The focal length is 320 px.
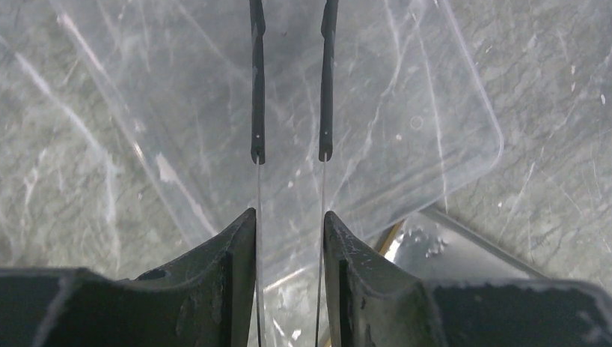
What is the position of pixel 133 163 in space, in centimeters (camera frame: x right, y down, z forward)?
(-12.5, -0.8, 23.3)

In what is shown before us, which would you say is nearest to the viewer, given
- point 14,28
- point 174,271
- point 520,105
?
point 174,271

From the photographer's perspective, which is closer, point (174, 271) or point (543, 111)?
point (174, 271)

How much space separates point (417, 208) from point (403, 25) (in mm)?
145

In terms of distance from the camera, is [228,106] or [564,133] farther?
[564,133]

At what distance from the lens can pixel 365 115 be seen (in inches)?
9.93

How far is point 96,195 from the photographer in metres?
0.231

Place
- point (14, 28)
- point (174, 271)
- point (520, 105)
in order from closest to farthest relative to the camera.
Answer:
point (174, 271)
point (14, 28)
point (520, 105)

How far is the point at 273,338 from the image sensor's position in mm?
257

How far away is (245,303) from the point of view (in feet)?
0.361

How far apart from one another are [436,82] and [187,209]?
217 millimetres

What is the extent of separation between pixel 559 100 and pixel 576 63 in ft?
0.113

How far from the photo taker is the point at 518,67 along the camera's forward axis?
266 mm

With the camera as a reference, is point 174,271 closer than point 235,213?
Yes

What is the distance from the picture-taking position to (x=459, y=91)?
10.27 inches

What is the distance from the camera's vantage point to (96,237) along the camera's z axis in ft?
0.765

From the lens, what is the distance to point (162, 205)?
9.35 inches

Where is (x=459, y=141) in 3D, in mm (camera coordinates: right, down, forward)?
(126, -26, 264)

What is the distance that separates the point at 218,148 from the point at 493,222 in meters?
0.235

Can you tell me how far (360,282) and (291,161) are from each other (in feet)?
0.603

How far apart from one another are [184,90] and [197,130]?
0.098ft

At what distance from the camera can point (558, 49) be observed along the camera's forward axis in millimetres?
270

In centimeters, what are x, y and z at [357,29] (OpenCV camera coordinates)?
(4.0, -10.9, 24.6)
